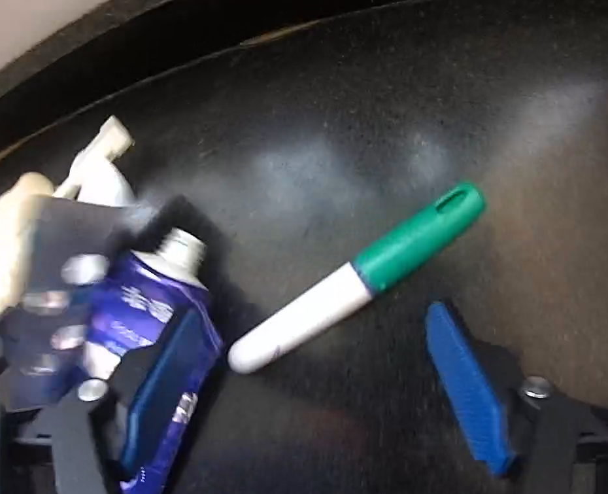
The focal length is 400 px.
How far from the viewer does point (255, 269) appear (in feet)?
0.472

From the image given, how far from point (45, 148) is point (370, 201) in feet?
0.562

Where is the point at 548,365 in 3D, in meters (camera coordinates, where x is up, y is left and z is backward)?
(-0.043, -0.084, -0.116)

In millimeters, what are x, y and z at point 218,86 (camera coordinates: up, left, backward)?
(67, 37, -156)

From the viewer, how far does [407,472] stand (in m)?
0.123

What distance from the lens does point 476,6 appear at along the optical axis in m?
0.134

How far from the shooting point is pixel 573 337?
4.53 inches

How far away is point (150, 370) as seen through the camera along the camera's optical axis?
0.087 m

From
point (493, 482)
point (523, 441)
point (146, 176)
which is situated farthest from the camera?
point (146, 176)

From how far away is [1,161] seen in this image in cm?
18.9

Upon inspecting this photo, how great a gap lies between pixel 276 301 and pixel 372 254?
3.9 centimetres

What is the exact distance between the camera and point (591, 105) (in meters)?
0.120

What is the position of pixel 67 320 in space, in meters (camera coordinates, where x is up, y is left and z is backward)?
(-0.025, 0.077, -0.113)

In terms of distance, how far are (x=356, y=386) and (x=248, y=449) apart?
0.049 meters

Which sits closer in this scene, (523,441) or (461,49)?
(523,441)

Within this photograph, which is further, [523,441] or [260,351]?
[260,351]

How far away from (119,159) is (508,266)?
16.5 cm

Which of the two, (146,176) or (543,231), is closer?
(543,231)

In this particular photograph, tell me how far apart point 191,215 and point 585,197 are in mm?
150

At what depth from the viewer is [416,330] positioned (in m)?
0.129

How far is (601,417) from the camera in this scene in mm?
65

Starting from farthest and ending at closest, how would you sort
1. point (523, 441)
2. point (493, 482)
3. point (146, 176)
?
point (146, 176)
point (493, 482)
point (523, 441)
